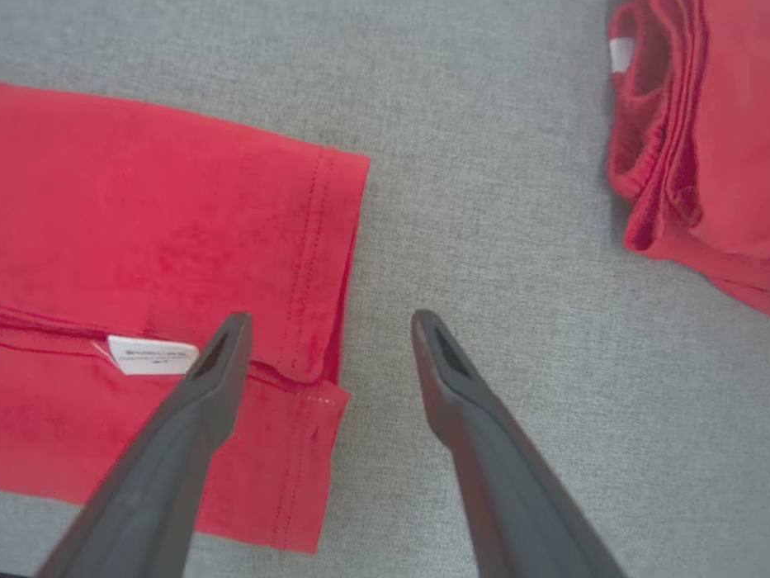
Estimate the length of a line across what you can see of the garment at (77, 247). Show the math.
True size ~ 15.6 cm
Endpoints: (30, 493), (106, 99)
Apparent size = sqrt((106 - 30)**2 + (493 - 99)**2) = 401 px
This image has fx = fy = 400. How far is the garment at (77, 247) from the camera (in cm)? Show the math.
Depth = focal length * true size / apparent size = 400 * 15.6 / 401 = 15.6 cm
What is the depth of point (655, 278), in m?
0.179
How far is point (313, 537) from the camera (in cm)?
15.7
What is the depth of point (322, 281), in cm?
15.8
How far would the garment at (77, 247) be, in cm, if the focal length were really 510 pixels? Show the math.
Depth = focal length * true size / apparent size = 510 * 15.6 / 401 = 19.8 cm
